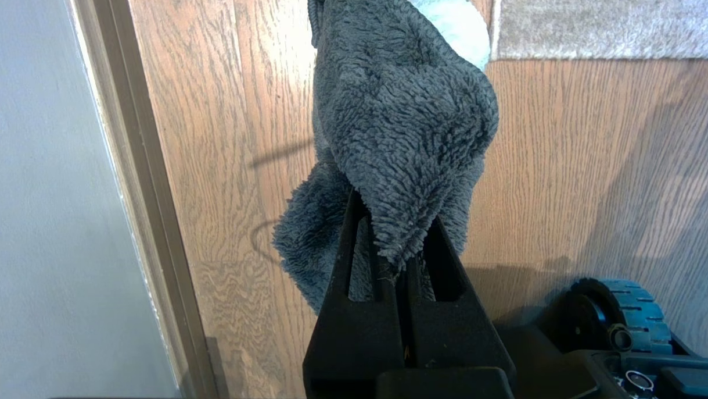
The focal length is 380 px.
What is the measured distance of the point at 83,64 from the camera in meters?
0.373

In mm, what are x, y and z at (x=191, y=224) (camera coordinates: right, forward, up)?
(-226, 530, -35)

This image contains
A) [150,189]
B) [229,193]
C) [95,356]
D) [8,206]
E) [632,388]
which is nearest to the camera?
[8,206]

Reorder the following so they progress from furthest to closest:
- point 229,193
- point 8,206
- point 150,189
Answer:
point 229,193, point 150,189, point 8,206

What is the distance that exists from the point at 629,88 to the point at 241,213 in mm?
508

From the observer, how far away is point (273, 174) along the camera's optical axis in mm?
498

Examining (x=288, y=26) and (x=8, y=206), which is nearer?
(x=8, y=206)

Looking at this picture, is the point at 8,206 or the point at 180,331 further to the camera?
the point at 180,331

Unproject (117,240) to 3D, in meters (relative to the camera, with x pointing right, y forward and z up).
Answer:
(-0.269, 0.428, -0.047)

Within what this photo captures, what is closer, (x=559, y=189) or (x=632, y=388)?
(x=632, y=388)

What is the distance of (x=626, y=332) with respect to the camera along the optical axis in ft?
1.255

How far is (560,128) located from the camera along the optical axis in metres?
0.463

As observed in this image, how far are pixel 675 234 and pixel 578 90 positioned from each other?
26.0 centimetres

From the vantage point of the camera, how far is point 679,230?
1.681 feet

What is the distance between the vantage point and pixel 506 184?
0.495 m

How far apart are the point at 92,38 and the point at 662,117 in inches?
25.09

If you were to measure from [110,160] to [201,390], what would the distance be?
1.316ft

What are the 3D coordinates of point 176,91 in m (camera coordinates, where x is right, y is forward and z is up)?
(-0.213, 0.456, 0.130)

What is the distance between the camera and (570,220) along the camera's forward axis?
0.513 m

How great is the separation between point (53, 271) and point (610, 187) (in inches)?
24.90

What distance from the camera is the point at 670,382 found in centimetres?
34.8

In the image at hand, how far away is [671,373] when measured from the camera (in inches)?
13.93

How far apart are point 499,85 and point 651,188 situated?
25.2 cm
